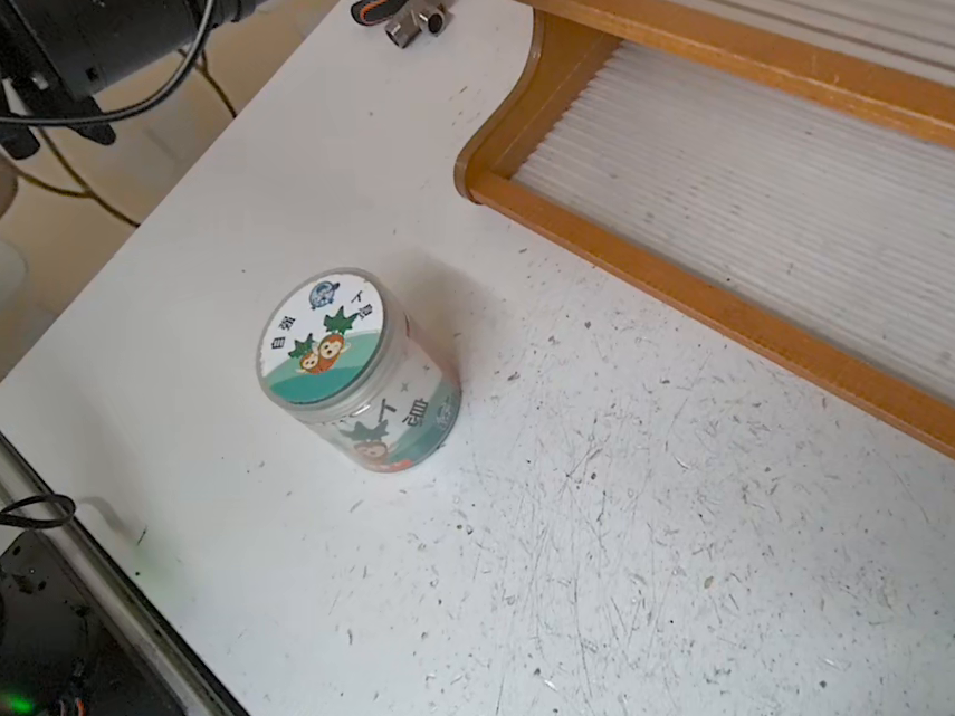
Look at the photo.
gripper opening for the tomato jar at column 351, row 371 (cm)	7.3
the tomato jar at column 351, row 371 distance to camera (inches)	15.3
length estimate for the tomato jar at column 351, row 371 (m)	0.117
